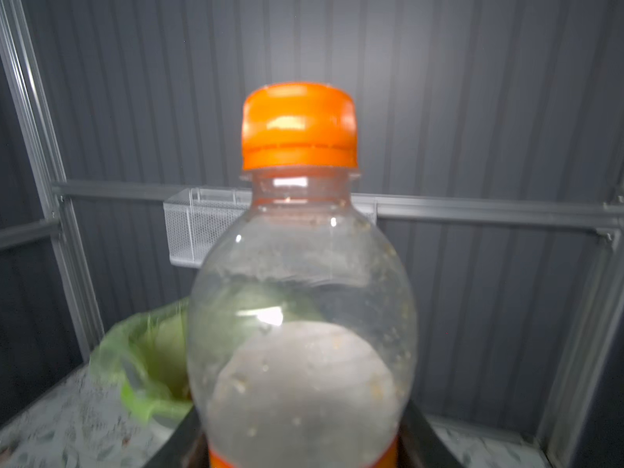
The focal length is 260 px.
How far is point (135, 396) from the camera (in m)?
0.293
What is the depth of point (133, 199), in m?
0.640
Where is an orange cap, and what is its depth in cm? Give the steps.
Pixel: (298, 117)
Edges: (242, 127), (356, 125)
Span in the image = √((356 − 242)² + (127 − 125)²) = 114 px
True span ≈ 3.3 cm
Depth = focal length × true span ÷ span in the image = 260 × 3.3 ÷ 114 = 7.5 cm
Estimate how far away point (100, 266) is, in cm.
74.7
